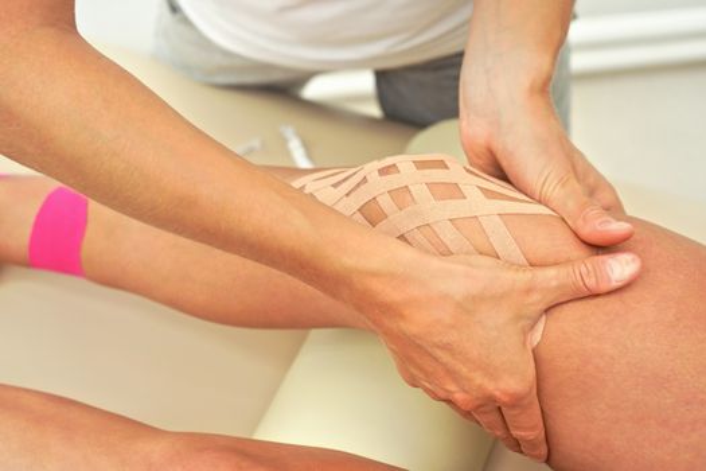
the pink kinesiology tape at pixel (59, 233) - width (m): 0.05
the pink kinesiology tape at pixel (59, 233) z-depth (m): 1.29
